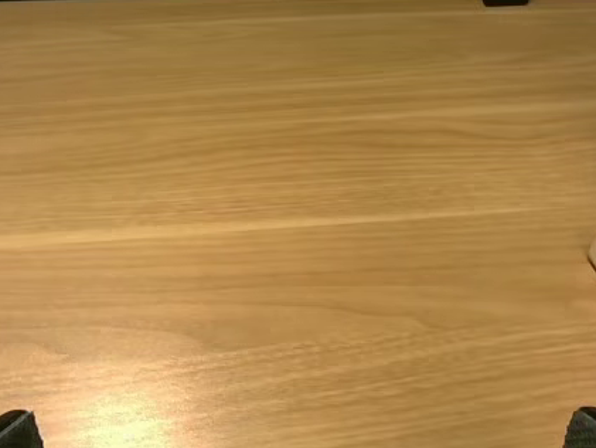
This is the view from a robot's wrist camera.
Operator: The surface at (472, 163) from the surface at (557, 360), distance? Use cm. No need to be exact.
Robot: 15 cm
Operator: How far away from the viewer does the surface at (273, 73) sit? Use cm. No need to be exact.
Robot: 45 cm
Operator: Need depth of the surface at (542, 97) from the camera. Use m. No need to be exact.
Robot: 0.42 m
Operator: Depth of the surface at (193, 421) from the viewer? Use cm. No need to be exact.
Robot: 22 cm
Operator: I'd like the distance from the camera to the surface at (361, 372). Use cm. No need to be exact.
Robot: 24 cm
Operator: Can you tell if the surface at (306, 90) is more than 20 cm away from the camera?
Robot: Yes
